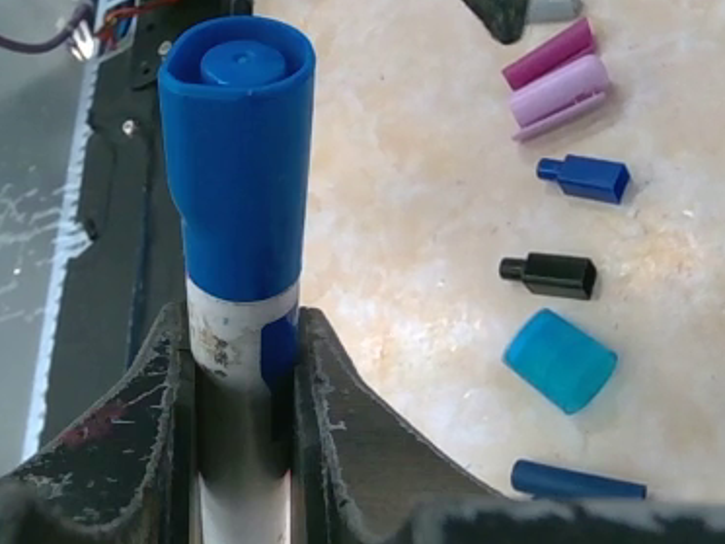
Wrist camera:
Of the spot at pixel (x=61, y=398) and the spot at pixel (x=316, y=406), the one in front from the camera's view is the spot at pixel (x=316, y=406).
As the crow flies, the spot at pixel (x=316, y=406) to the spot at pixel (x=659, y=455) is 0.216 metres.
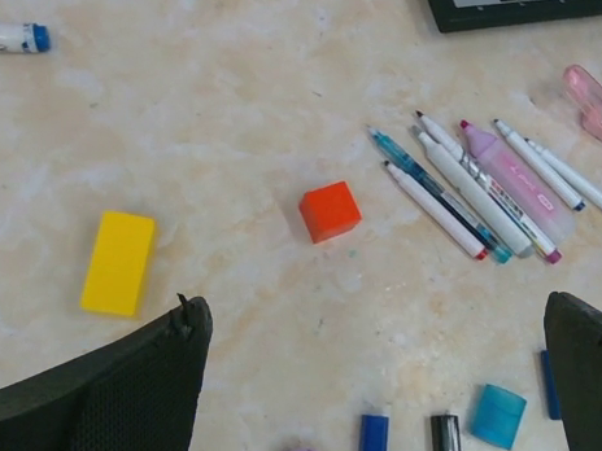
As the crow flies, the spot at pixel (x=360, y=271) to the spot at pixel (x=536, y=338) is 0.121 metres.
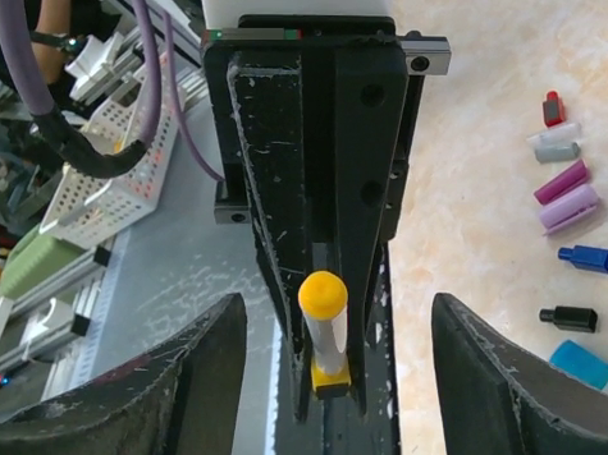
As the crow flies, the spot at pixel (x=119, y=134) to the spot at pixel (x=481, y=258) is 0.834 metres.
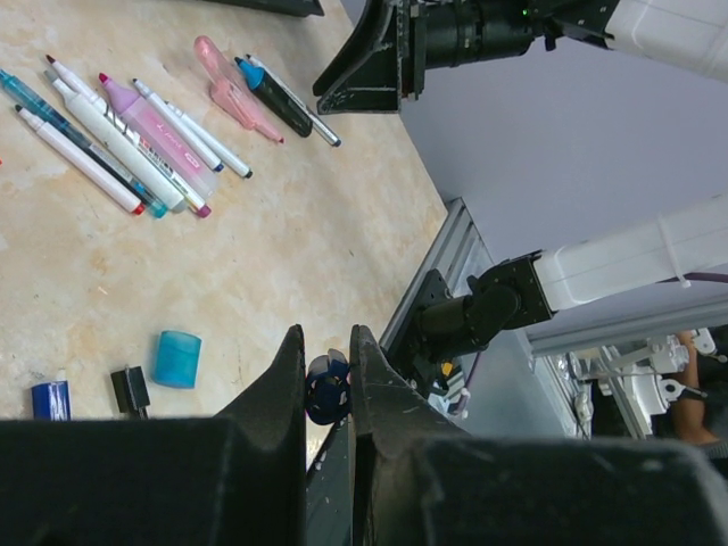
As the crow flies, the spot at pixel (x=262, y=181) to the spot at pixel (x=346, y=375) is 0.323 metres.
